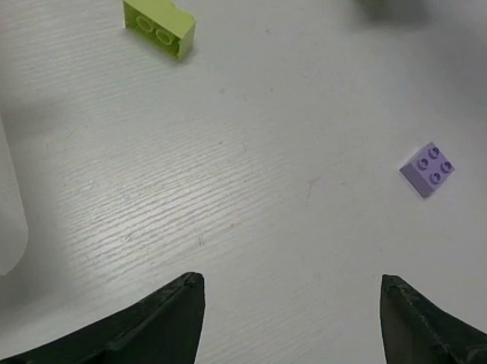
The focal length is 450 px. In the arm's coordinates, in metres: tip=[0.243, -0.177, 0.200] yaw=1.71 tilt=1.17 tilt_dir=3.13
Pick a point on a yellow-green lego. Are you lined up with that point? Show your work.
Yellow-green lego: at (155, 16)
Going straight down, the gripper lands at: (211, 320)
Gap right in the picture ≈ -0.058 m
Gap up in the picture ≈ 0.207 m
Picture right, in the arm's axes = (cos(yaw), sin(yaw)) = (cos(1.71), sin(1.71)) = (-0.139, 0.990)
Picture up, in the arm's axes = (-sin(yaw), cos(yaw)) = (-0.990, -0.139)
Move = gap right × picture right + gap up × picture up = -0.058 × (-0.139, 0.990) + 0.207 × (-0.990, -0.139) = (-0.197, -0.086) m
New position = tip + move = (0.243, -0.177) + (-0.197, -0.086) = (0.046, -0.263) m
Length of the move = √((-0.197)² + (-0.086)²) = 0.215 m
Lined up (within 0.02 m)? 0.215 ≥ 0.02, so no
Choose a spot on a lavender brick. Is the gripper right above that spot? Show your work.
Lavender brick: at (428, 168)
Going straight down, the gripper lands at: (211, 320)
Gap right in the picture ≈ 0.170 m
Gap up in the picture ≈ 0.129 m
Picture right, in the arm's axes = (cos(yaw), sin(yaw)) = (cos(1.71), sin(1.71)) = (-0.139, 0.990)
Picture up, in the arm's axes = (-sin(yaw), cos(yaw)) = (-0.990, -0.139)
Move = gap right × picture right + gap up × picture up = 0.170 × (-0.139, 0.990) + 0.129 × (-0.990, -0.139) = (-0.151, 0.150) m
New position = tip + move = (0.243, -0.177) + (-0.151, 0.150) = (0.092, -0.027) m
Length of the move = √((-0.151)² + 0.150²) = 0.213 m
Lined up (within 0.02 m)? 0.213 ≥ 0.02, so no
